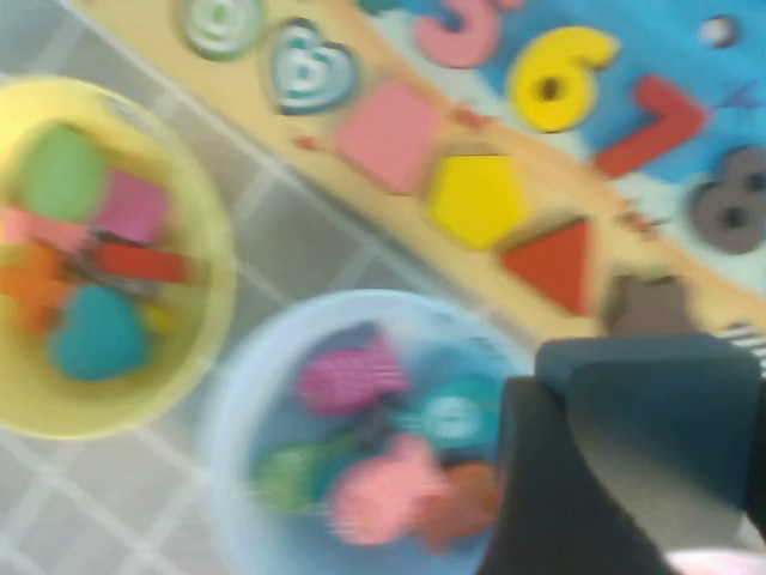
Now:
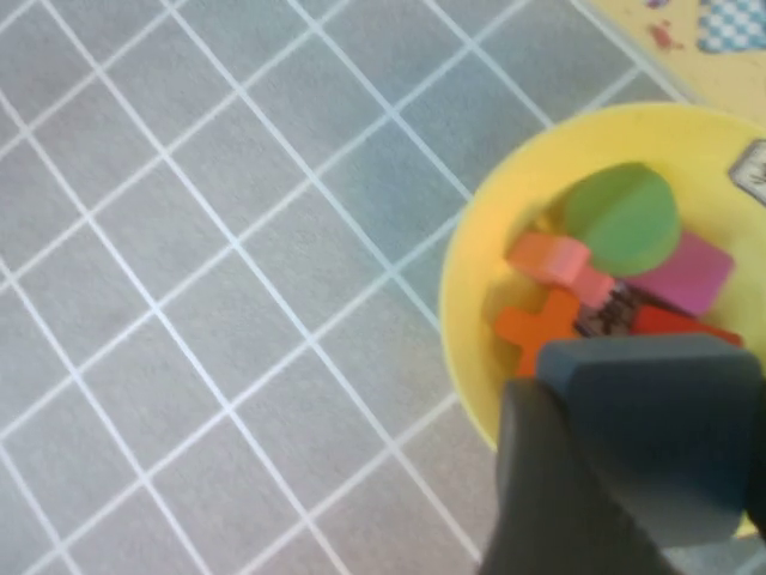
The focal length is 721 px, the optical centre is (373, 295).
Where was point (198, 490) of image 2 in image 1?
out of view
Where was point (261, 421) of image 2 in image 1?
out of view
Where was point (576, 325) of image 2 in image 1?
[67, 265]
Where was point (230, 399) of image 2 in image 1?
out of view
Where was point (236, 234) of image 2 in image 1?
out of view
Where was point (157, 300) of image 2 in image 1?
out of view
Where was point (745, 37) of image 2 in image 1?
out of view
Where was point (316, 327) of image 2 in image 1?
out of view
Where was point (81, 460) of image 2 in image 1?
out of view
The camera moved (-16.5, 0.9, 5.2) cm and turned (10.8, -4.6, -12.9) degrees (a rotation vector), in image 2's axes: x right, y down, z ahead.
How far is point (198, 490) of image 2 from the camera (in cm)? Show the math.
In image 1: out of view, so can't triangulate
Depth by eye ≈ 26.0 cm
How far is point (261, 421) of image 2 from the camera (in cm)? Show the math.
In image 1: out of view, so can't triangulate
Depth by eye ≈ 26.2 cm
